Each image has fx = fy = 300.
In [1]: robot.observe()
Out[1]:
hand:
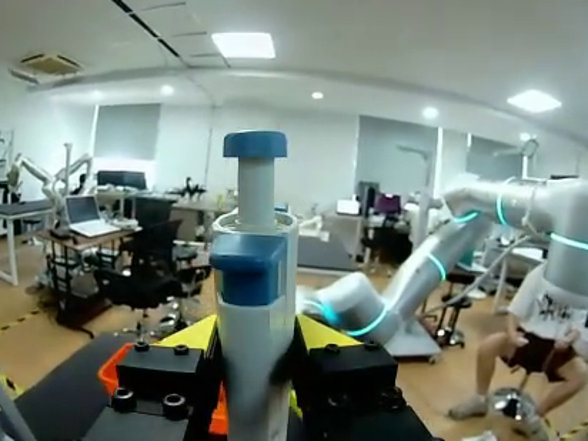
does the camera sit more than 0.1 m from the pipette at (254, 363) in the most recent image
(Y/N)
N
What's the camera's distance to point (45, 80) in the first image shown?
That's 3.22 m.
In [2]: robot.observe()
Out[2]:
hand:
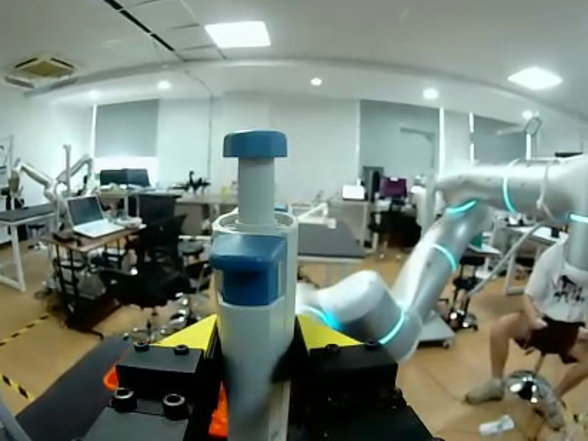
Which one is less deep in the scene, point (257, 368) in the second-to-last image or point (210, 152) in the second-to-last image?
Point (257, 368) in the second-to-last image is in front.
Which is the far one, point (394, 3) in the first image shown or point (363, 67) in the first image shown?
Point (363, 67) in the first image shown is further.
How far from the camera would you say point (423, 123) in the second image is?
About 5.14 m from the camera.
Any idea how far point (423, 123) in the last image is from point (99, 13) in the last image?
It comes to 5.31 m.
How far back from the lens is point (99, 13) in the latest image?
About 1.76 m.
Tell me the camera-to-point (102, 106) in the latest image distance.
Its depth is about 4.83 m.
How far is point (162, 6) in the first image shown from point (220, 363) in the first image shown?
Straight line: 2.74 m.
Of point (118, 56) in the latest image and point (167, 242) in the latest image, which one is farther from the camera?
Point (118, 56) in the latest image, by depth.
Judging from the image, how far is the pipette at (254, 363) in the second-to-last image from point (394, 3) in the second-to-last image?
Estimated: 2.46 m.
